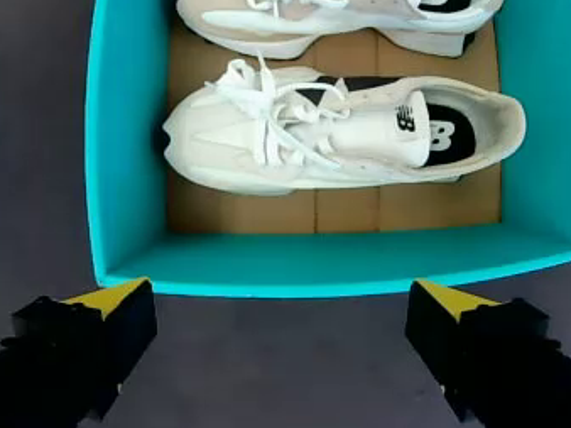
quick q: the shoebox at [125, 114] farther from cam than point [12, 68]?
no
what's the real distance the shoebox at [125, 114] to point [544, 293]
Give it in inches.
20.1 inches
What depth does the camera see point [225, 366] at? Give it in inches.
14.8 inches
